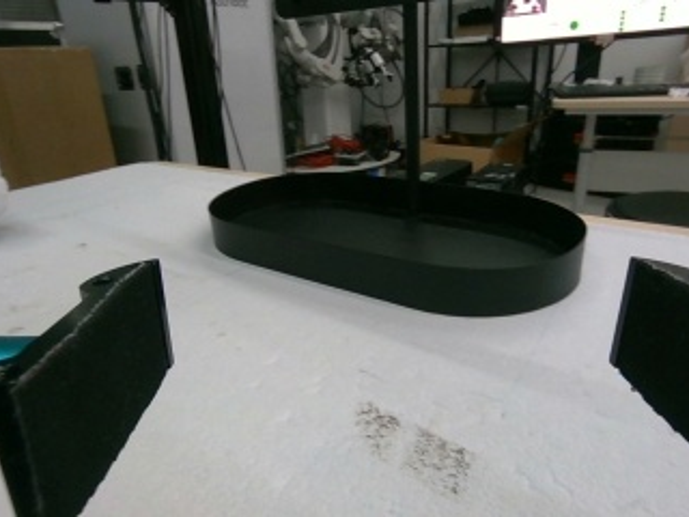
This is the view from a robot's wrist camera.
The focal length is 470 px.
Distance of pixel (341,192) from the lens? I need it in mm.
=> The camera is 462 mm from pixel (341,192).
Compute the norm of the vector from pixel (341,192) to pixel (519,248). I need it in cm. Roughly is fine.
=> I'd say 19 cm.
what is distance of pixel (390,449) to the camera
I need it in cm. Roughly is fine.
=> Its depth is about 17 cm.
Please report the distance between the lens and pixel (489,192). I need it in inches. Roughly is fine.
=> Estimated at 15 in.
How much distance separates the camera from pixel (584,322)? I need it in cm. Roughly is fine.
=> Depth: 25 cm.
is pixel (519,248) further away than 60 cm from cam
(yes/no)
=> no
